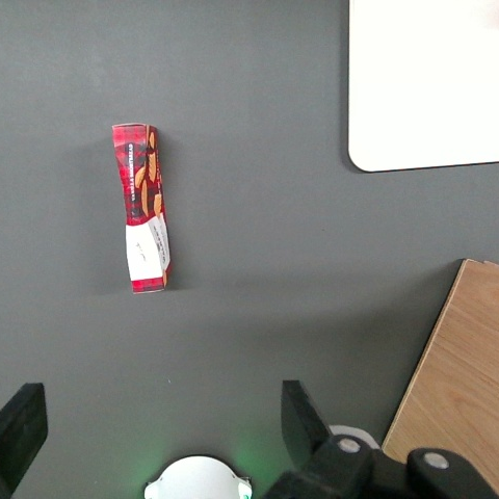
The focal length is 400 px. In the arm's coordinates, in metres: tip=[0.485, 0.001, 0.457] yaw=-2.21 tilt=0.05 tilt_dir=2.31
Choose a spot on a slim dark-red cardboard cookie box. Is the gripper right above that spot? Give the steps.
Slim dark-red cardboard cookie box: pixel (143, 208)
Going straight down, the gripper lands at: (182, 226)
Gap right in the picture ≈ -0.047 m
Gap up in the picture ≈ 0.037 m
Picture right, in the arm's axes = (cos(yaw), sin(yaw)) = (cos(-2.21), sin(-2.21)) = (-0.597, -0.803)
Picture up, in the arm's axes = (-sin(yaw), cos(yaw)) = (0.803, -0.597)
Move = gap right × picture right + gap up × picture up = -0.047 × (-0.597, -0.803) + 0.037 × (0.803, -0.597) = (0.058, 0.016) m
New position = tip + move = (0.485, 0.001) + (0.058, 0.016) = (0.543, 0.017) m
Distance to move = √(0.058² + 0.016²) = 0.060 m
Lined up (within 0.02 m)? 0.060 ≥ 0.02, so no
